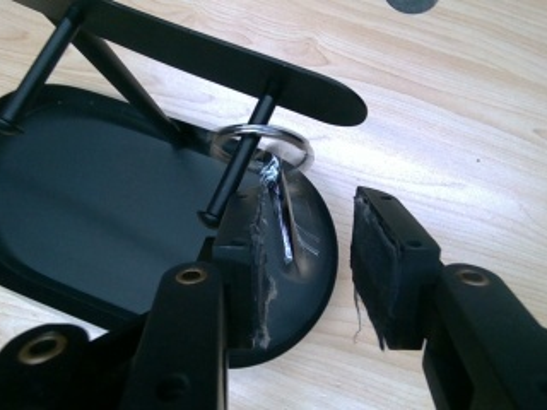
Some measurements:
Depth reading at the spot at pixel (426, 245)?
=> It's roughly 7.3 centimeters from the lens.
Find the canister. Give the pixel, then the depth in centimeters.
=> I can't find the canister in this picture.
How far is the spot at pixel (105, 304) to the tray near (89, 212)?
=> The distance is about 7.3 centimeters.
